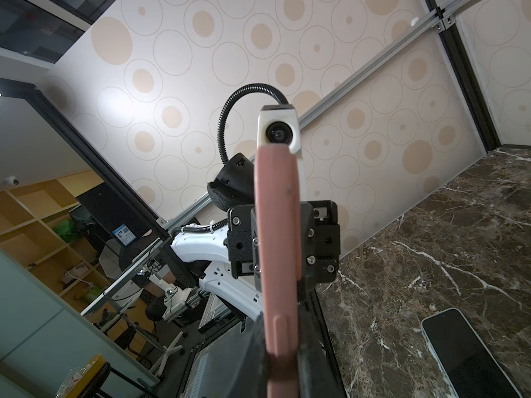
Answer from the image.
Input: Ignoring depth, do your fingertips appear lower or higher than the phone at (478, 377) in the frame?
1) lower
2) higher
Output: 2
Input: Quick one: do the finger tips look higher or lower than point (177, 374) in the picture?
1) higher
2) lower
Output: 1
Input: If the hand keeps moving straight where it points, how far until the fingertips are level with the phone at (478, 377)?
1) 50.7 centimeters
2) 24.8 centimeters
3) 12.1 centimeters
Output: 3
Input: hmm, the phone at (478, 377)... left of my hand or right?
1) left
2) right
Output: 2
